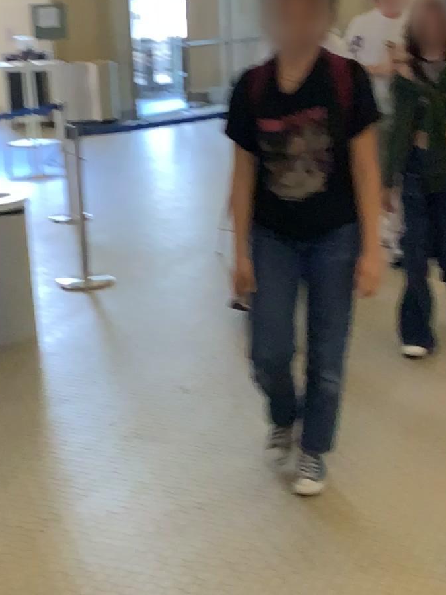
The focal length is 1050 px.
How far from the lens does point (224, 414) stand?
13.7ft

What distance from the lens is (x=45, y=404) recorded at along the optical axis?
4324mm

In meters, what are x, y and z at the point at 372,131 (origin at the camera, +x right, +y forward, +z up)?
(0.50, 3.60, 0.56)

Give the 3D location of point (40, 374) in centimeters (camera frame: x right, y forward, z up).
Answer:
(-82, 467, -35)

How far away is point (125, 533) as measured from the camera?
127 inches

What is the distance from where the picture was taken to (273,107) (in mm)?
3189

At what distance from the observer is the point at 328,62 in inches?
125

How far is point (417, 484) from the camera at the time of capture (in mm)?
3502

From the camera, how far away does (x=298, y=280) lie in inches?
133

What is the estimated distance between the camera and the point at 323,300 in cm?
336

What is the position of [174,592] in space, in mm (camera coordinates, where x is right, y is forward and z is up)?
(-133, 2879, -813)

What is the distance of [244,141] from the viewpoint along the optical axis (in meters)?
3.26
